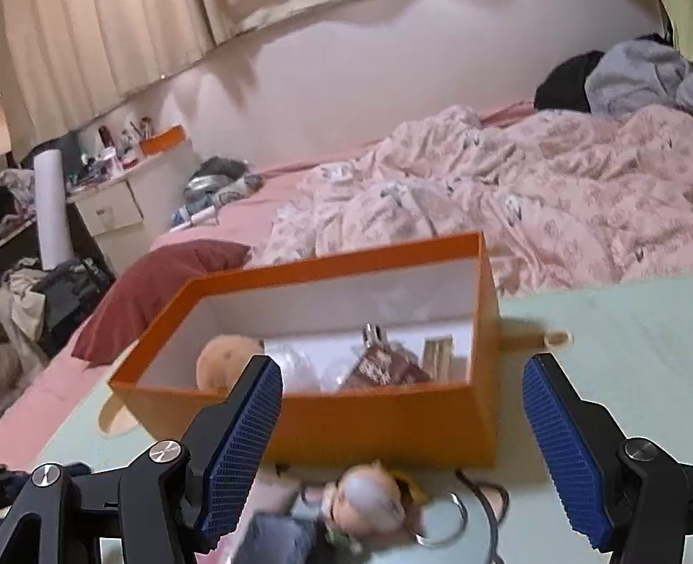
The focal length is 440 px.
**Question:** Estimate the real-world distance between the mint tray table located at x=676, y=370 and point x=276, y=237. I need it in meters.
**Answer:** approximately 0.887 metres

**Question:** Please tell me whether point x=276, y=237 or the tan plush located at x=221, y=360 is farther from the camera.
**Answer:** point x=276, y=237

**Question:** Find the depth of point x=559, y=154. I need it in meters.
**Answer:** approximately 0.995 metres

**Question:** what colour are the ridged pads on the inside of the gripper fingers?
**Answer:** dark blue

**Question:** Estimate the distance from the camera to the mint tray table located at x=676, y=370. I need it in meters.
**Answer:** approximately 0.192 metres

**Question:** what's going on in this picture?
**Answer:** a gripper is facing an open box with small items in it on a table, with a keychain-like toy in front and a messy bed behind.

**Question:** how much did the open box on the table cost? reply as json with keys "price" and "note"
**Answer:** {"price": null, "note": "can't tell the price from a photo"}

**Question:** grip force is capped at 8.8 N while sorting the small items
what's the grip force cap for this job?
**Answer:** 8.8 N

